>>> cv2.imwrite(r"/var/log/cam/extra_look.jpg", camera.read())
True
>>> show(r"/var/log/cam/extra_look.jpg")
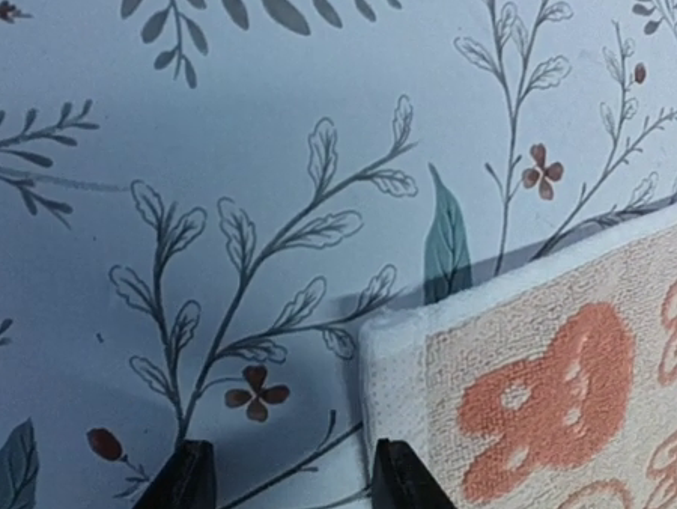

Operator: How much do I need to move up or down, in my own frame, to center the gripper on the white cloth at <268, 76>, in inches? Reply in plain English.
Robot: A correction of 2.6in up.
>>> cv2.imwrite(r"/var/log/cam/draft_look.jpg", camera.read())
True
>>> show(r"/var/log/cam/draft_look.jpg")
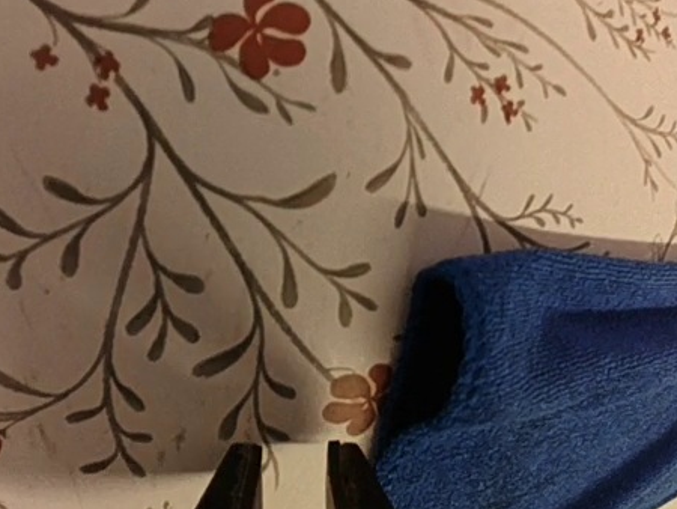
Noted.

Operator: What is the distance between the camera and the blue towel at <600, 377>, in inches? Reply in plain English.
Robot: It's about 4.3in away.
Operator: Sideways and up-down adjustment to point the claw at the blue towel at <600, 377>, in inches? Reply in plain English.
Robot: It needs 3.0in right and 0.1in up.
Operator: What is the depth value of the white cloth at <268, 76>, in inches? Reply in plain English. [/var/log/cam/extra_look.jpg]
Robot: 4.0in or so.
